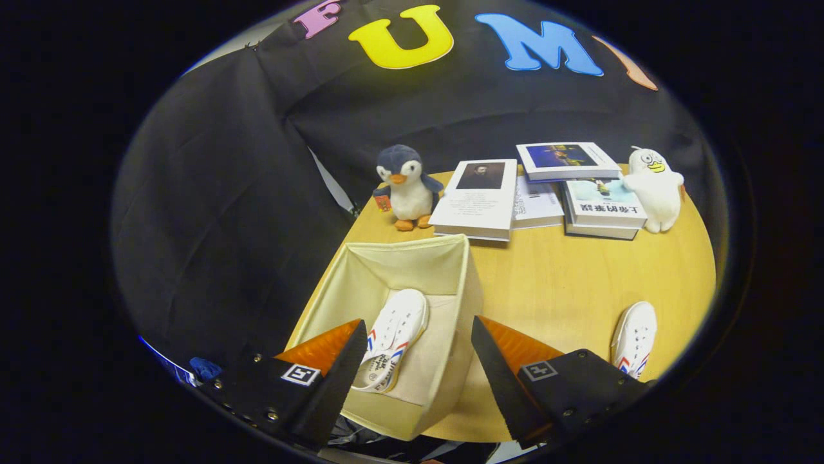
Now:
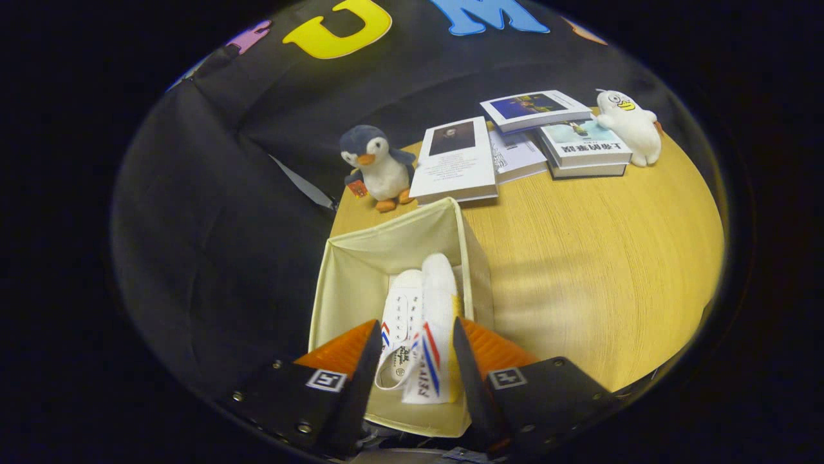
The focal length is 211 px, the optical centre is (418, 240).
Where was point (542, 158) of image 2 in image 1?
[560, 212]
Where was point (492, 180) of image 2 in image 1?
[507, 225]
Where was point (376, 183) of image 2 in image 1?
[401, 203]
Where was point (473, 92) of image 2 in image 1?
[514, 130]
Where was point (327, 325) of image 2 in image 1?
[318, 324]
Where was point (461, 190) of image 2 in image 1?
[476, 228]
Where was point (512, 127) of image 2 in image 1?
[539, 177]
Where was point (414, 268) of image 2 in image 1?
[415, 289]
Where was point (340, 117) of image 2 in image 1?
[384, 129]
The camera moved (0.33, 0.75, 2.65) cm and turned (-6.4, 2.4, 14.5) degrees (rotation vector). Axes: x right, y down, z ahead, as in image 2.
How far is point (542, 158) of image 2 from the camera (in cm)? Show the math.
Match in image 1: (560, 212)
Lens distortion: too large to triangulate
Depth ~ 34.7 cm
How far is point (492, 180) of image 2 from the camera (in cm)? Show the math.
Match in image 1: (507, 225)
Lens distortion: too large to triangulate
Depth ~ 33.5 cm
